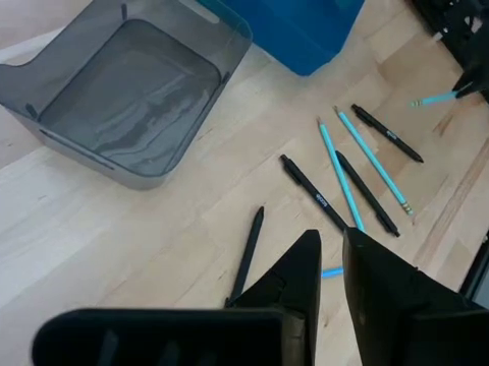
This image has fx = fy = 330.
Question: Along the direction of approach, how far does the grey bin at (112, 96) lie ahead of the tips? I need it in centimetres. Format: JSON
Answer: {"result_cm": 25.1}

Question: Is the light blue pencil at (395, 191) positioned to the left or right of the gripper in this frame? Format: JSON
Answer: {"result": "right"}

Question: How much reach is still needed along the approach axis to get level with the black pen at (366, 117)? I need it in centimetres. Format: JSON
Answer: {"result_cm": 38.8}

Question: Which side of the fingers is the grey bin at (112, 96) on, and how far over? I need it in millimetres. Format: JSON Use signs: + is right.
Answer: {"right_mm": -197}

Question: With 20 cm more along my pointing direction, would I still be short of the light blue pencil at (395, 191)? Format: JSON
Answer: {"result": true}

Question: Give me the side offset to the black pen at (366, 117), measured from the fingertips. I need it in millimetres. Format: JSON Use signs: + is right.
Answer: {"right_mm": 94}

